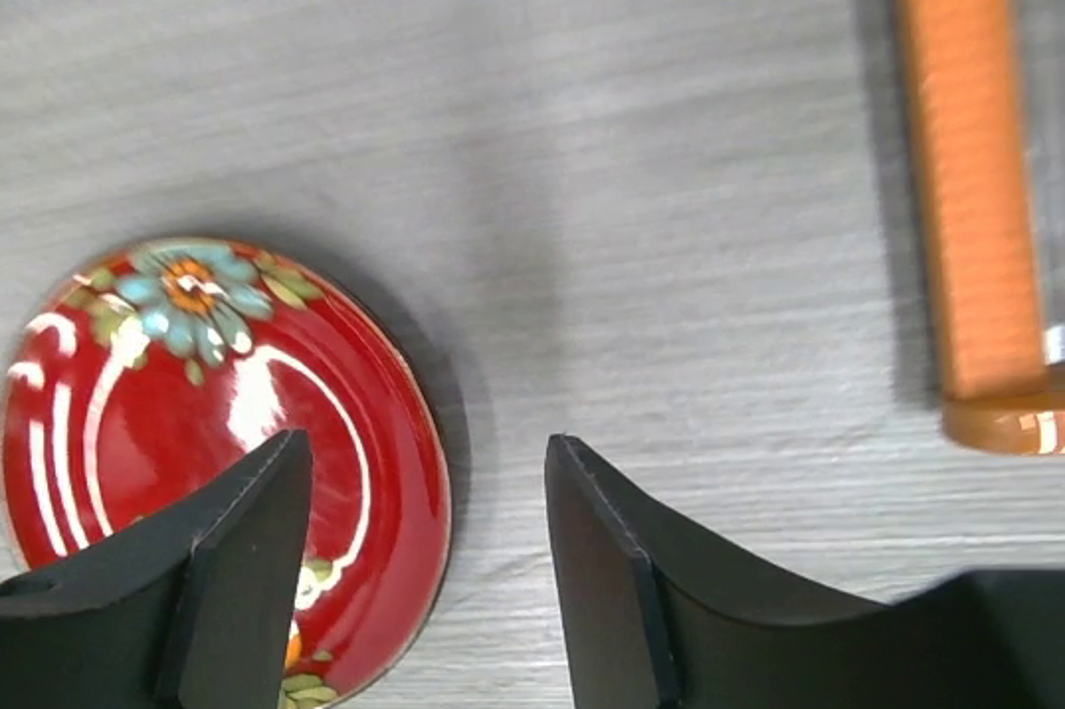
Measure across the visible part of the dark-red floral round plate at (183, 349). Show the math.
True size ≈ 15.2 cm
Opposite edges: (25, 332), (438, 579)
Size in pixels = sqrt((438 - 25)^2 + (579 - 332)^2) = 481 px
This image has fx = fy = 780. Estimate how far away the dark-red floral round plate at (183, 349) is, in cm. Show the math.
Distance from the camera = focal length * true size / size in pixels = 780 * 15.2 / 481 = 24.6 cm
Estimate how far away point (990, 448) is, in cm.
18.0
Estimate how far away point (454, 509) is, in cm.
24.6
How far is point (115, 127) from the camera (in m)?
0.25
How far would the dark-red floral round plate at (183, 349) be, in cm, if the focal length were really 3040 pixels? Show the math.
Distance from the camera = focal length * true size / size in pixels = 3040 * 15.2 / 481 = 96.1 cm
